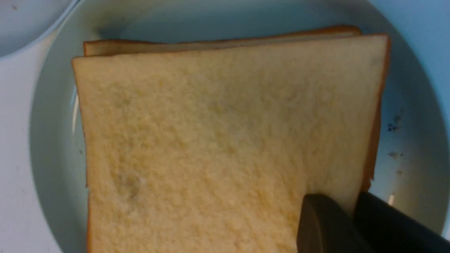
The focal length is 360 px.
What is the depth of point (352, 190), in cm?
11.2
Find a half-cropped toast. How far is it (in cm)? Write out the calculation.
Location: (229, 130)
Edges: (87, 170), (369, 149)
Size in the image = sqrt((369 - 87)^2 + (170 - 149)^2) = 283 px
Actual size: about 10.6 cm
Depth = focal length * actual size / size in the image = 360 * 10.6 / 283 = 13.5 cm
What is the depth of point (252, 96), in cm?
12.2
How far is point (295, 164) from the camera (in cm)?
11.8
